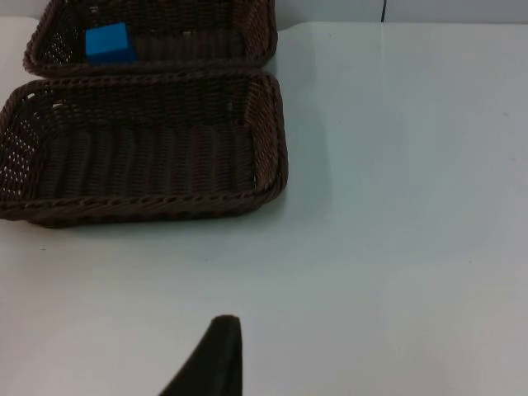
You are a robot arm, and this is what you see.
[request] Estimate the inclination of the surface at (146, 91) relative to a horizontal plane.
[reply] Approximately 75 degrees
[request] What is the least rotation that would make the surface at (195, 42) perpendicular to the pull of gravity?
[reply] Approximately 1 degree
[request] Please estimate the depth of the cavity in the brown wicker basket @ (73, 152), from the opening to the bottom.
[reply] Approximately 5.1 cm
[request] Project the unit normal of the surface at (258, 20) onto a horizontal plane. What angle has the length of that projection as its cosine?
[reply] Approximately 29 degrees
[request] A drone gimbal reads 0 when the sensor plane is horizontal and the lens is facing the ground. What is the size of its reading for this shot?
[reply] Approximately 42 degrees
